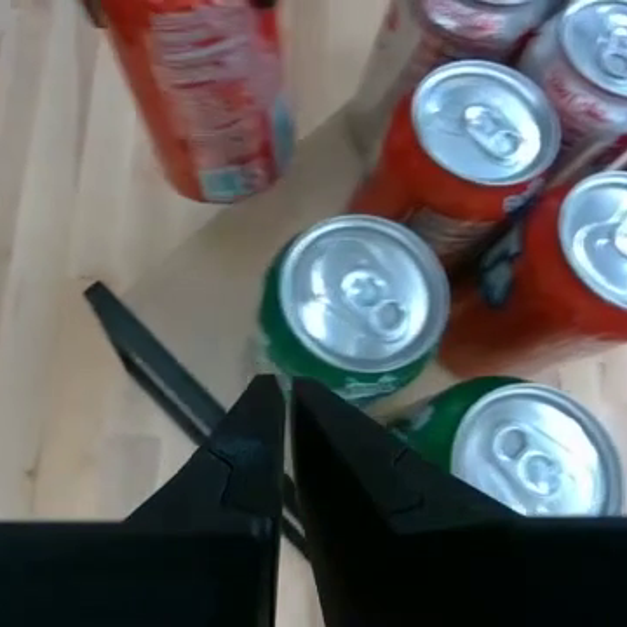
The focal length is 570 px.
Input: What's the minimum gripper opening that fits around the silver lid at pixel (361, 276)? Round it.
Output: 6 centimeters.
